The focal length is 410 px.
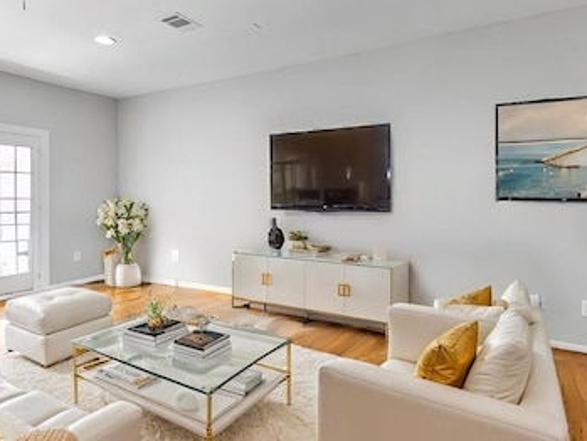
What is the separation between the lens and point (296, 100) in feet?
14.4

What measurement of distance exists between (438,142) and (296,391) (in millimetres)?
2397

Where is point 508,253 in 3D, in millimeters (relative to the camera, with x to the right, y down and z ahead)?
(1775, 258, 3394)

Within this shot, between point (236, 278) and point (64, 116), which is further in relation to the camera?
point (64, 116)

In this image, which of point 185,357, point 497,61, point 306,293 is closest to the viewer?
point 185,357

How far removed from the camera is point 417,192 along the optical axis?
12.4 ft

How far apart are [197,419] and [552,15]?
145 inches

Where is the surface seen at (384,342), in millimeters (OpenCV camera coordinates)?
(780, 1030, 3597)

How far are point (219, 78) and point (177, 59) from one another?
0.75 metres

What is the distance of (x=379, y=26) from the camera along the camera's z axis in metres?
3.34

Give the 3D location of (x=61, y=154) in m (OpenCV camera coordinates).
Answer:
(-3.01, -0.88, 5.33)

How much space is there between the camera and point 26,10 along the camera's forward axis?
3.07 m

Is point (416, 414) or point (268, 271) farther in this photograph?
point (268, 271)

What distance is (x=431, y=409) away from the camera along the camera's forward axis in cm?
130

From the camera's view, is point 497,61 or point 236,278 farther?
point 236,278

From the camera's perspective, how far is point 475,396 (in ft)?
4.32

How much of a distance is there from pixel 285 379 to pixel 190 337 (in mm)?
578

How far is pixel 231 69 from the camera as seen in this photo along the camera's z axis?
4535mm

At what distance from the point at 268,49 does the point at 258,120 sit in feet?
3.13

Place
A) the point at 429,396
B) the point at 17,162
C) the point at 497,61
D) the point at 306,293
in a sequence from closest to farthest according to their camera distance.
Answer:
the point at 429,396 < the point at 497,61 < the point at 306,293 < the point at 17,162

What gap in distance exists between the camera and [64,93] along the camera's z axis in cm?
531

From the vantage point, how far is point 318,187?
4256 mm

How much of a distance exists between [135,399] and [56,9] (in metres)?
2.82
